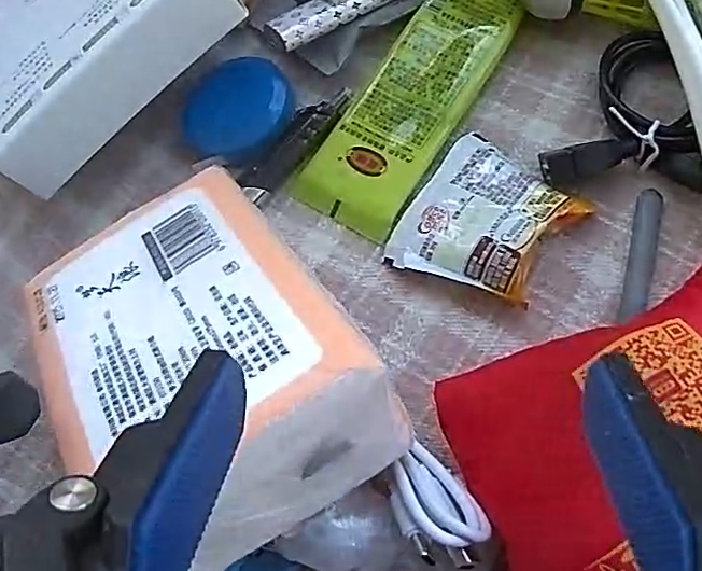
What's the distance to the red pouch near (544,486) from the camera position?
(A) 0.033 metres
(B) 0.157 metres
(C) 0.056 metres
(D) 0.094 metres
B
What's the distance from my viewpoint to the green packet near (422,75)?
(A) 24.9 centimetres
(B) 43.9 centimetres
A
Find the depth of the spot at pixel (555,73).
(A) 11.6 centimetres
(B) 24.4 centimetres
B
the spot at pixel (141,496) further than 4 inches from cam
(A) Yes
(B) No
B
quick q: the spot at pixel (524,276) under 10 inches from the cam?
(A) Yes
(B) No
A
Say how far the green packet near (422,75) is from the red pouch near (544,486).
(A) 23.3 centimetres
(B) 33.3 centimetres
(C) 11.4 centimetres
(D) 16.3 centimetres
D
